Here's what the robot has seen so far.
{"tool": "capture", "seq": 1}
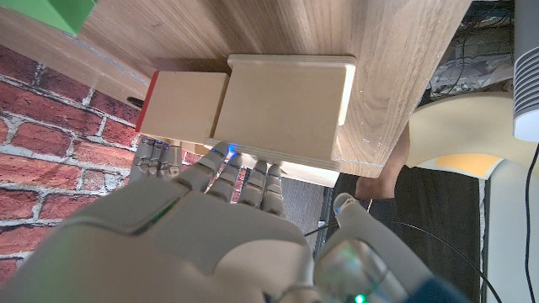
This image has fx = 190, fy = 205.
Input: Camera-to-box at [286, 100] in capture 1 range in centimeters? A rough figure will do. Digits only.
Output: 21
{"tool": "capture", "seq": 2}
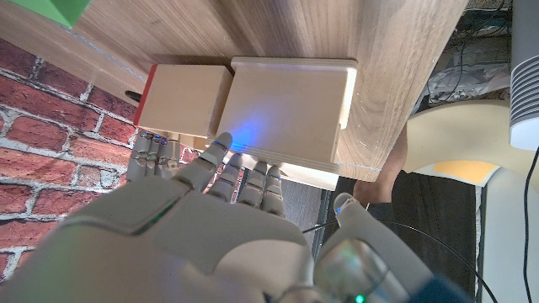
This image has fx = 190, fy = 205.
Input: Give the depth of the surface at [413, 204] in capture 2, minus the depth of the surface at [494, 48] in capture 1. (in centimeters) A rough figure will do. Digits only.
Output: 97
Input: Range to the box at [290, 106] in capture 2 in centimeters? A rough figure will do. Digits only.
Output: 21
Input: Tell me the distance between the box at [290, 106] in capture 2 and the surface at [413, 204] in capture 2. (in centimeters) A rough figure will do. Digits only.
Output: 231
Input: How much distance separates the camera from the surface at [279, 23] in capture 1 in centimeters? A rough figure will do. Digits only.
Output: 18
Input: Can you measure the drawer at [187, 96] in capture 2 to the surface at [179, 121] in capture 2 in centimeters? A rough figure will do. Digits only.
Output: 3
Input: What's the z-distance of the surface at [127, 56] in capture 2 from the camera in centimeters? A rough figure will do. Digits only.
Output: 31
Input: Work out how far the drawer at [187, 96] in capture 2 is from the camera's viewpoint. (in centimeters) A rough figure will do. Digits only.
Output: 25
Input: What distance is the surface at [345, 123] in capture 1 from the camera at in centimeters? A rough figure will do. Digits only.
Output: 35
